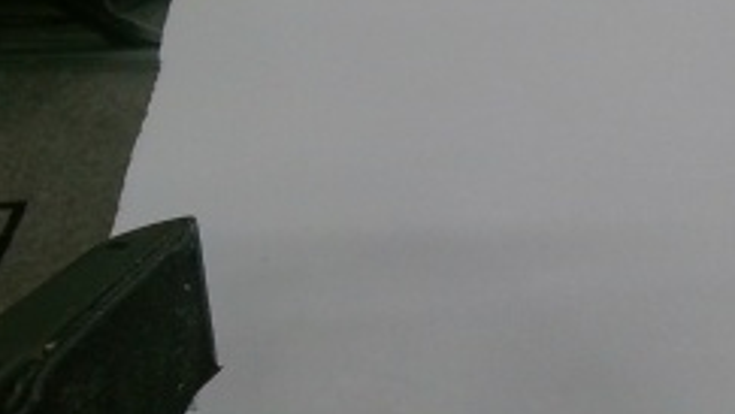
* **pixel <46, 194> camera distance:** 126.9 centimeters.
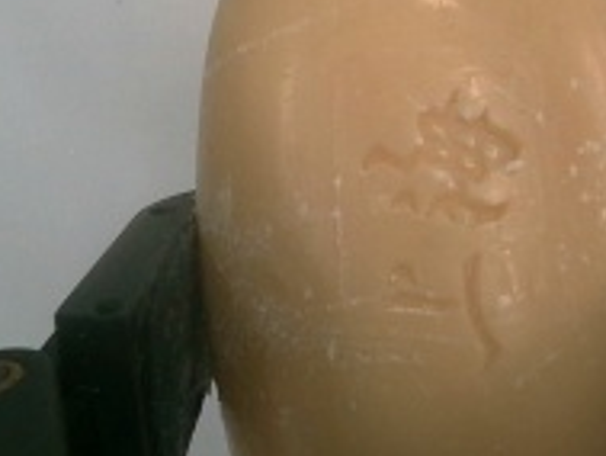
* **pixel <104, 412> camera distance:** 7.3 centimeters.
